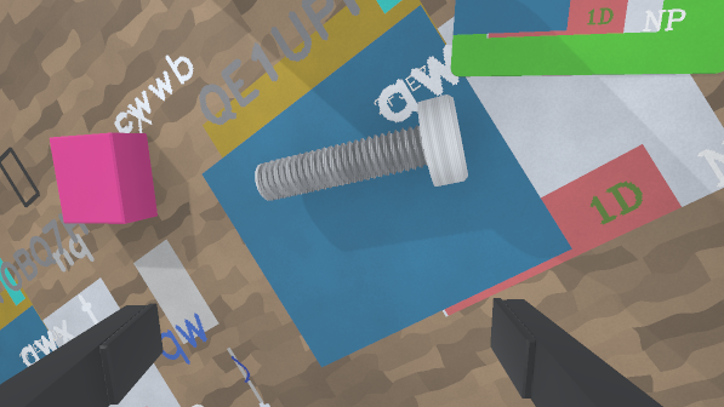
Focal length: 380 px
### So how far away from us is the bolt @ [375, 156] in this picture? Report lengths in inches.
Approx. 5.3 in

### i need the depth for the point at [614, 23]
Report lengths in inches.
Approx. 5.1 in

### What's the range from the camera to the card @ [593, 32]? Report lengths in inches.
Approx. 5.1 in

